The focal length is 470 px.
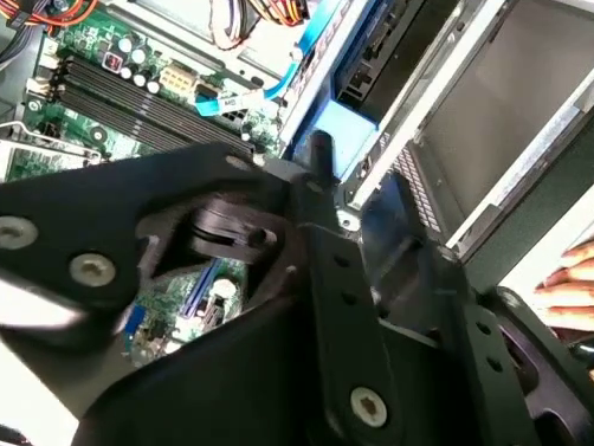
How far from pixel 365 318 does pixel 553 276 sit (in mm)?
387

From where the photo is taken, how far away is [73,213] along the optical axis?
0.252 ft

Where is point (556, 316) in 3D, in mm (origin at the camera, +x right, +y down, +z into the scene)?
(225, 81, 393)

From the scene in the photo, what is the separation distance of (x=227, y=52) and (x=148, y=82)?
0.179ft

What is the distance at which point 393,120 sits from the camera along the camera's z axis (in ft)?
0.584

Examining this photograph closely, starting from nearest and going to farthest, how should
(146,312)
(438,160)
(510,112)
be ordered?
(510,112)
(438,160)
(146,312)

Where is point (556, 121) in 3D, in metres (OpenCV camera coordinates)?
(0.091, -0.036, 0.157)

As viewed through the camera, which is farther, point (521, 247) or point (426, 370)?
point (521, 247)

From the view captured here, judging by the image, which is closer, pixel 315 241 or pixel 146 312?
pixel 315 241

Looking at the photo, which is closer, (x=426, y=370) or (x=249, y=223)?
(x=426, y=370)

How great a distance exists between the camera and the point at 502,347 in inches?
3.56

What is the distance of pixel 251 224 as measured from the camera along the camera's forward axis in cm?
10.9

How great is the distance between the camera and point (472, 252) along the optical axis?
0.598 feet

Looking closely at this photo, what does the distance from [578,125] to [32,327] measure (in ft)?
0.546

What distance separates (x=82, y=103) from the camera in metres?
0.314

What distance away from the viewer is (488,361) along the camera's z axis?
8.6 centimetres

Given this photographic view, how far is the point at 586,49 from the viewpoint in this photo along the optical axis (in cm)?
18.0

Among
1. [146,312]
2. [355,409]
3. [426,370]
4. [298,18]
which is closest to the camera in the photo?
[355,409]

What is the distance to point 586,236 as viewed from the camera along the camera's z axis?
1.250 feet

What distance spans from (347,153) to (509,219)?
0.217ft

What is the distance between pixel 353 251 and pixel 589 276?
36.6 cm

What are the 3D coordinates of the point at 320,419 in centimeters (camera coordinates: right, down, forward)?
(0.3, 2.6, 6.3)

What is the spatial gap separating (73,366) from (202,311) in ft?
1.164
